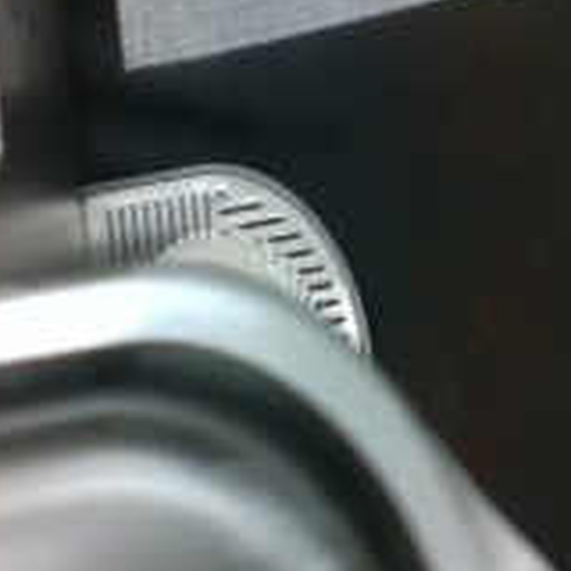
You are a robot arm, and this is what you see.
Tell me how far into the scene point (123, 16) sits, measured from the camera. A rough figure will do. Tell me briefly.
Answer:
42cm.
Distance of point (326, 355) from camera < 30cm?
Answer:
yes
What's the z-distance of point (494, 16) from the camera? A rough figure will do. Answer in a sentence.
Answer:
Its depth is about 43cm.
